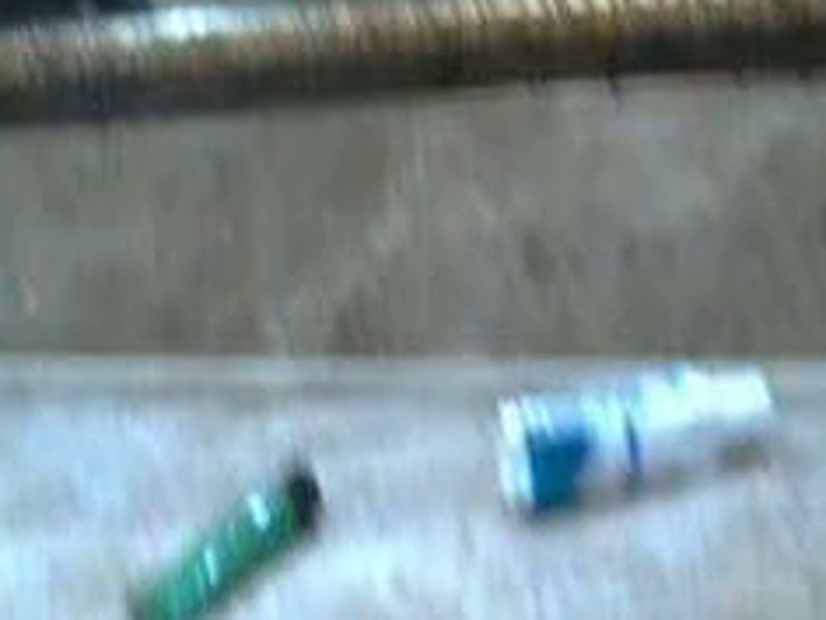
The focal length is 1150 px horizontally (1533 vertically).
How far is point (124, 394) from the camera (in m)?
0.755
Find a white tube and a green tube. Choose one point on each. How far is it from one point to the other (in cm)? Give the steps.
White tube: pixel (631, 432), depth ≈ 56.2 cm
Green tube: pixel (225, 555), depth ≈ 53.6 cm
Offset in the image plane ≈ 19.7 cm
Depth offset = 56.2 − 53.6 = 2.6 cm
Straight-line distance = √(offset in the image plane² + depth offset²) = √(19.7² + 2.6²) = 19.9 cm
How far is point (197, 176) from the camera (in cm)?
74.4
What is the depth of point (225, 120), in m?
0.730
